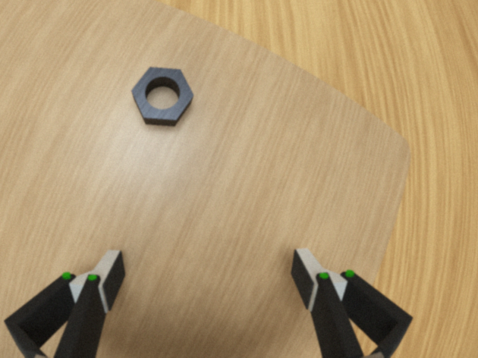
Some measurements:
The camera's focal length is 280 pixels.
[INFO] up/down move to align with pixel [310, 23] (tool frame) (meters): up: 0.160
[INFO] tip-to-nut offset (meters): left: 0.027, up: 0.105, forward: 0.035
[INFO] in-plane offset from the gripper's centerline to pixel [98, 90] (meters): left: 0.071, up: 0.101
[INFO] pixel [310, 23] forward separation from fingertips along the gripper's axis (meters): 0.085
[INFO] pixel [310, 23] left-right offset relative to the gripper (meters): right: 0.085
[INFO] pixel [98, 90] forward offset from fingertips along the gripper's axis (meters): 0.038
